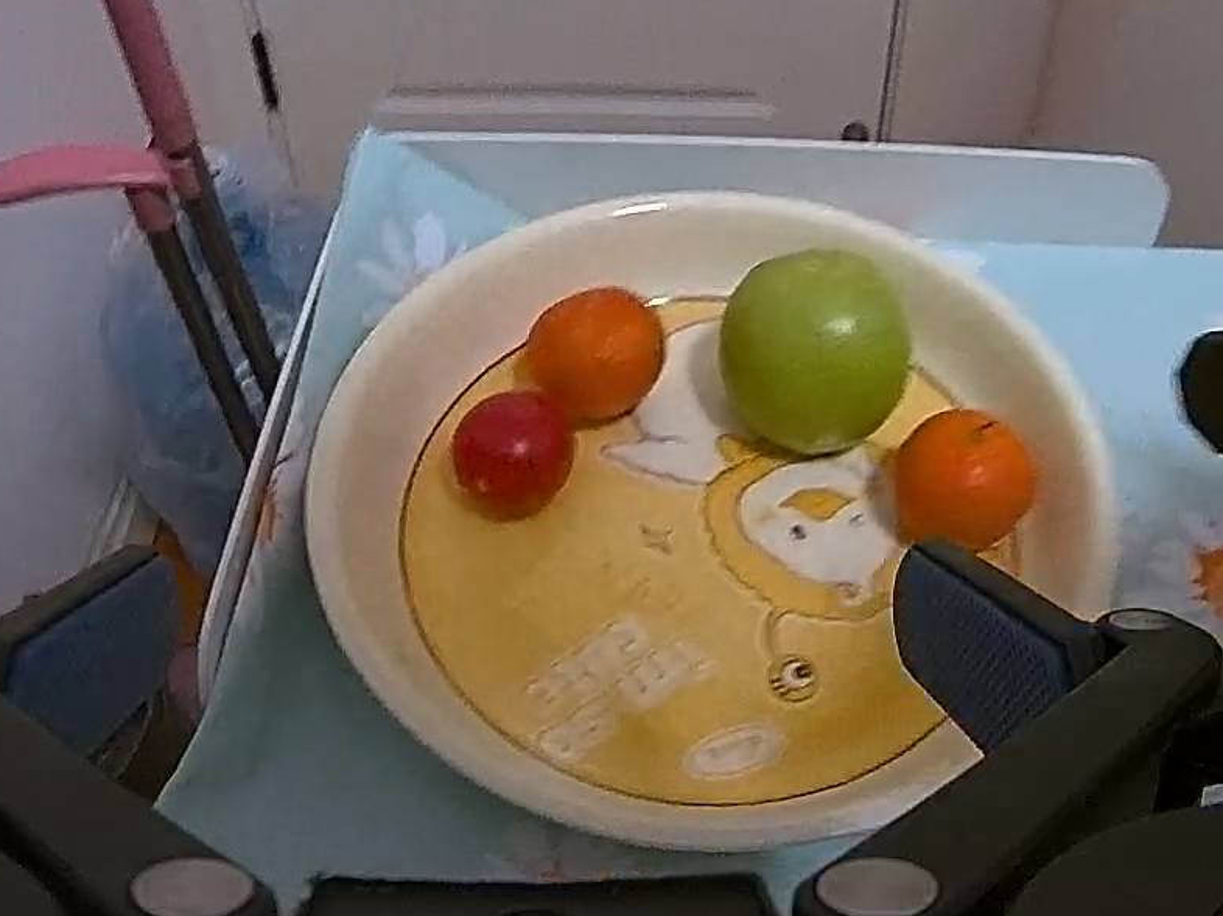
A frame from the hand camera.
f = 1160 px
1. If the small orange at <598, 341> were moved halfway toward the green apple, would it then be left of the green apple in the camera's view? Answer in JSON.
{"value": "yes"}
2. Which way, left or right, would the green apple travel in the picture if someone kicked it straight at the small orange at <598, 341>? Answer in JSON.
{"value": "left"}
